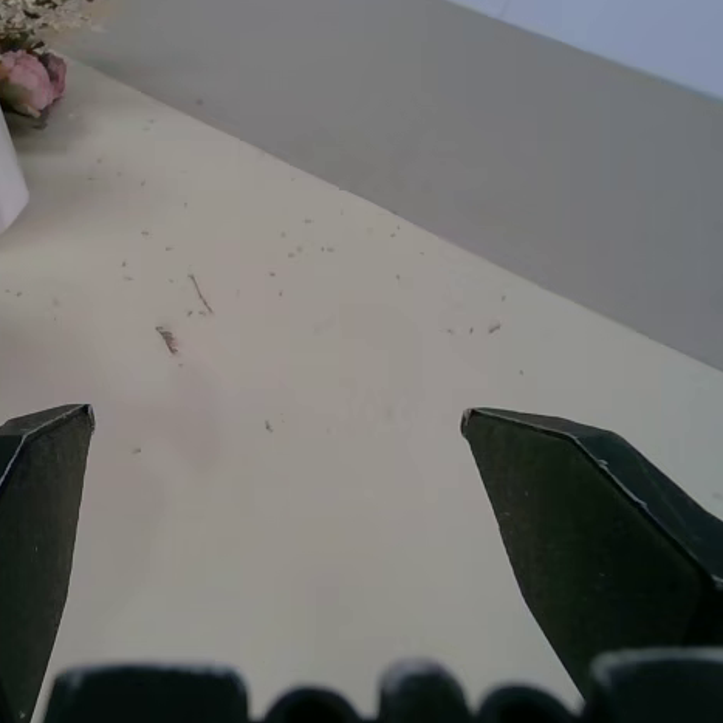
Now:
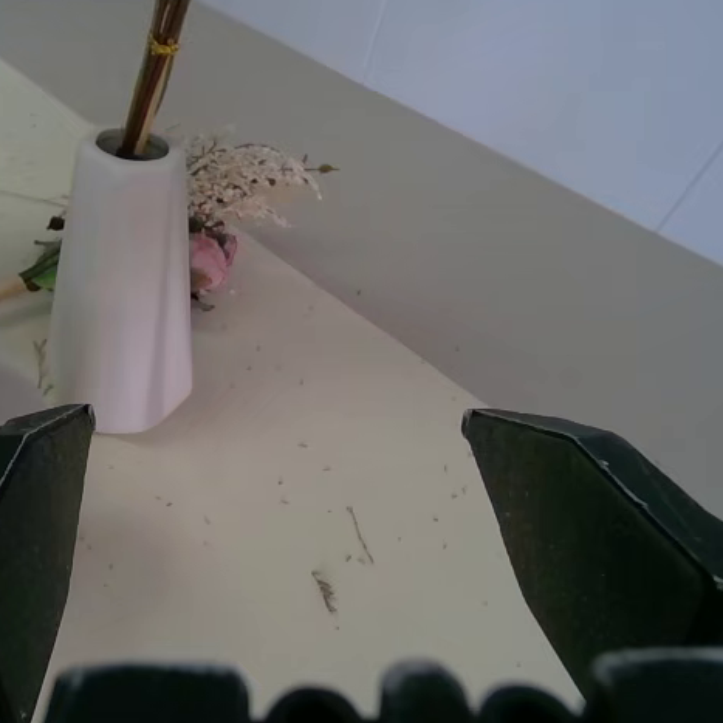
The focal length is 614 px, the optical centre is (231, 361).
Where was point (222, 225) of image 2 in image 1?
[43, 45]
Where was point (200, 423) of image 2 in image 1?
[45, 228]
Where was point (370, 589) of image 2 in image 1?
[212, 333]
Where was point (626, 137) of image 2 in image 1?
out of view
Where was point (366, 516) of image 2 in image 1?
[207, 280]
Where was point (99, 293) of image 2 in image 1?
out of view
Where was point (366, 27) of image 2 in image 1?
out of view
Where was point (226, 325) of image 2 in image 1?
[67, 145]
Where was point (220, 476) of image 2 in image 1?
[67, 267]
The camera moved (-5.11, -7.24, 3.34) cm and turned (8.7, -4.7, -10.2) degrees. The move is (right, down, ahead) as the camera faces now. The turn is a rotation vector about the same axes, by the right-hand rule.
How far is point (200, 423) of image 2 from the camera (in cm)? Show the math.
Same point in image 1: (45, 228)
Lens distortion: small
With the camera's turn undone = (45, 228) rotated by (-8.7, 4.7, 10.2) degrees = (119, 299)
Shift in y = 299 - 423 = -124 px
Pixels from centre = 299 - 361 = -62 px
Depth = (focal length * move down - pixels from centre * move ahead) / shift = (614 * (-7.24) - (-62) * 3.34) / (-124) = (-4445.36 - (-207.08)) / (-124) = -4238.28 / (-124) = 34.2 cm
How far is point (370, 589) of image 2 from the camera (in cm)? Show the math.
Same point in image 1: (212, 333)
Lens distortion: small
With the camera's turn undone = (212, 333) rotated by (-8.7, 4.7, 10.2) degrees = (259, 428)
Shift in y = 428 - 589 = -161 px
Pixels from centre = 428 - 361 = 67 px
Depth = (focal length * move down - pixels from centre * move ahead) / shift = (614 * (-7.24) - 67 * 3.34) / (-161) = (-4445.36 - 223.78) / (-161) = -4669.14 / (-161) = 29.0 cm
